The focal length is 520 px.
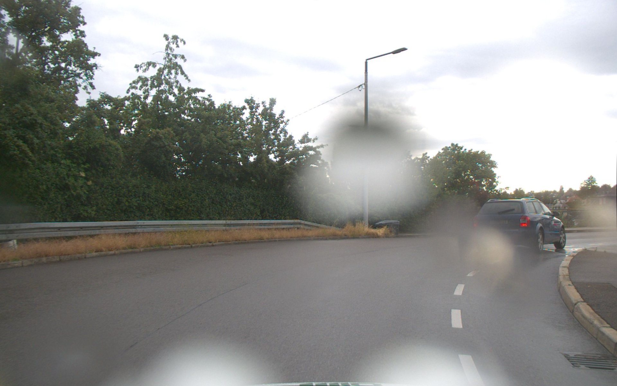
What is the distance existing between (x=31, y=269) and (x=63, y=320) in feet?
14.9

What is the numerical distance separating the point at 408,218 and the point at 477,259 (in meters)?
17.3

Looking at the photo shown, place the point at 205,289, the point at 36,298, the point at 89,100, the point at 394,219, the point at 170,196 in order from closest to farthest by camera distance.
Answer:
1. the point at 36,298
2. the point at 205,289
3. the point at 89,100
4. the point at 170,196
5. the point at 394,219

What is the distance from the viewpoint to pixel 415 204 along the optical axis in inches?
1194

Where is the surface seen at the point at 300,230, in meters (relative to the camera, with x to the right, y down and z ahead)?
(-0.51, 1.56, 21.04)

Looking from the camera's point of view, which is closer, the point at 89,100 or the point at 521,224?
the point at 521,224

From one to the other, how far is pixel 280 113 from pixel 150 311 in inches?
745

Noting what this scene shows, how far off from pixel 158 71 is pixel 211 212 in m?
5.90

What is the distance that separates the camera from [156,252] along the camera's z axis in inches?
546

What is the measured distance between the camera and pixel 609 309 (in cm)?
623

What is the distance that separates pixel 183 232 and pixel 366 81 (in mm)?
13303

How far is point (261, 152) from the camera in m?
25.0

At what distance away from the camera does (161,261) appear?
11641 millimetres

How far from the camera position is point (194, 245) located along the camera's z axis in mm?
15623

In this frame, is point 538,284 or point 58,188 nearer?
point 538,284

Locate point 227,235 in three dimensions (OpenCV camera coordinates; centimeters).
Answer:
(-289, 147, 1743)

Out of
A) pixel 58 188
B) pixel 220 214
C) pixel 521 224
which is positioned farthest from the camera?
pixel 220 214

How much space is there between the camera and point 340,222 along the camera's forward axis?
27.6 meters

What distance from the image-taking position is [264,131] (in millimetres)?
24806

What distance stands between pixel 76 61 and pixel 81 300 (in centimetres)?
1409

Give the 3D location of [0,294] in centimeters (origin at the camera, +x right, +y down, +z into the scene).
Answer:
(-448, 142, 743)

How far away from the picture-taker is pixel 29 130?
13811 mm
